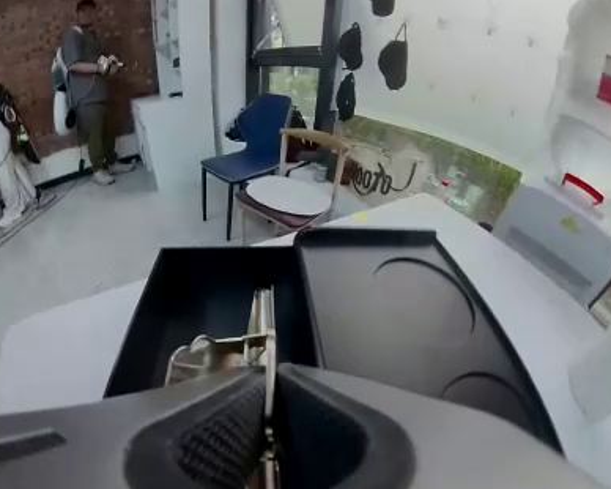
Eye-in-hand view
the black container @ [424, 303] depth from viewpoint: 0.16 meters
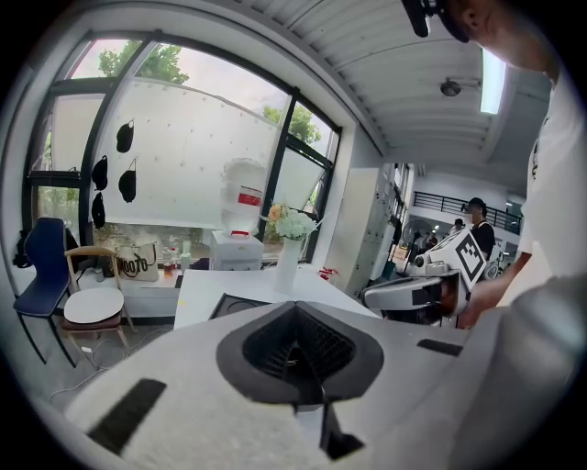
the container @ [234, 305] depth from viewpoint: 0.34 meters
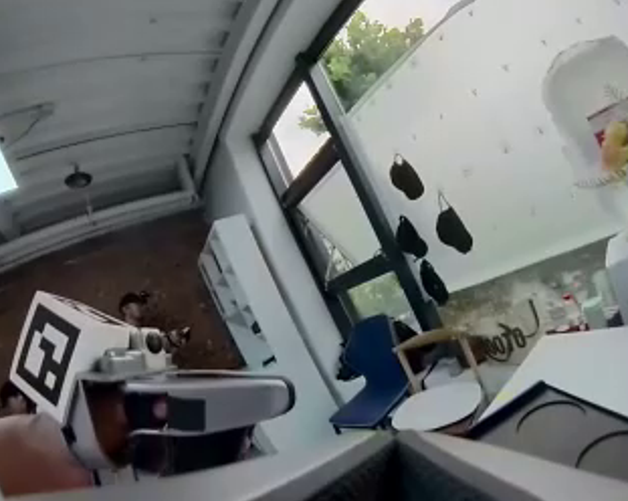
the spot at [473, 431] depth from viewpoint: 0.30 meters
